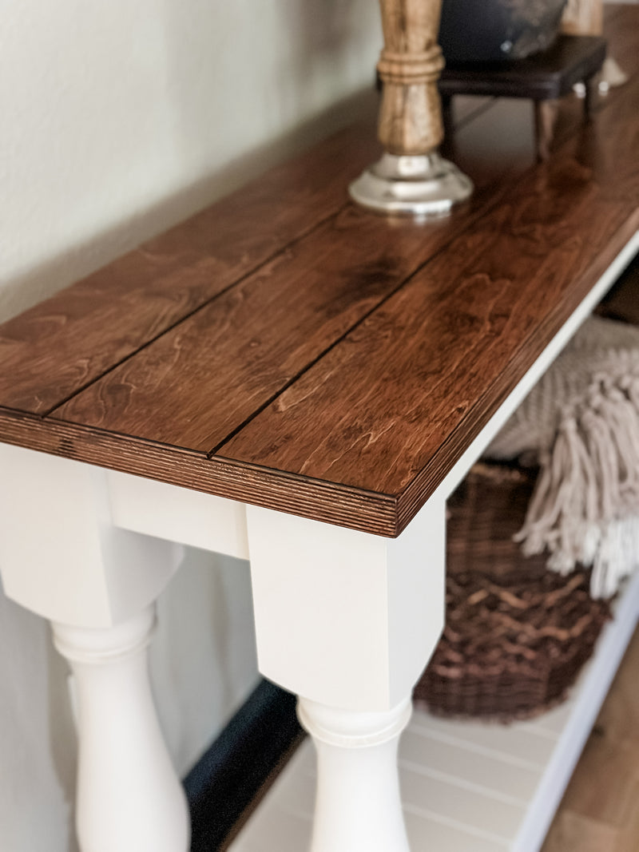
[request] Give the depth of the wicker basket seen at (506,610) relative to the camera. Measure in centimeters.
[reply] It's roughly 168.1 cm from the lens.
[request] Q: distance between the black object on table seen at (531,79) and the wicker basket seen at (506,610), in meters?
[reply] It's about 0.588 m.
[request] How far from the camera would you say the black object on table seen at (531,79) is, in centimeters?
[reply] Close to 160.1 cm.
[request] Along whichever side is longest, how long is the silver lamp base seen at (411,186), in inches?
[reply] That's around 4.9 in.
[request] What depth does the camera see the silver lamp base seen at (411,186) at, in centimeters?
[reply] Around 147.4 cm.
